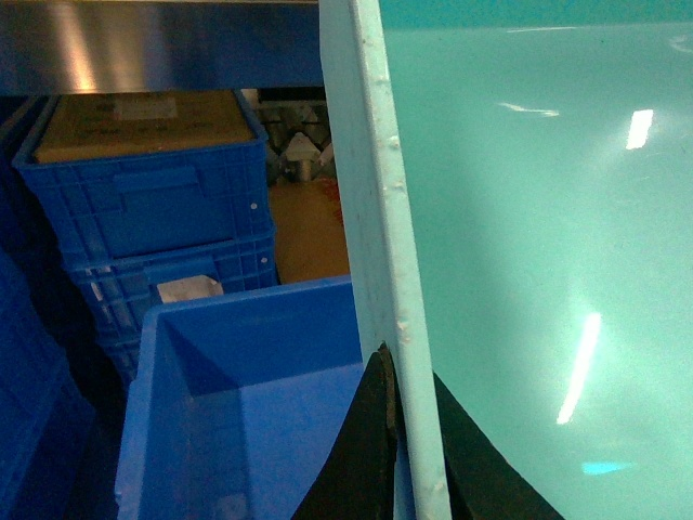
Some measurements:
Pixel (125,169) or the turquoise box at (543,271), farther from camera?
pixel (125,169)
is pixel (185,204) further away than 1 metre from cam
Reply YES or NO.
NO
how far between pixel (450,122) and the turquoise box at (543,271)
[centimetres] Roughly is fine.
7 centimetres
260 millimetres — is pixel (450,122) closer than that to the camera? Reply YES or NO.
YES
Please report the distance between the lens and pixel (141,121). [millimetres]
699 millimetres
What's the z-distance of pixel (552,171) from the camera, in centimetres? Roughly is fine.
18 centimetres
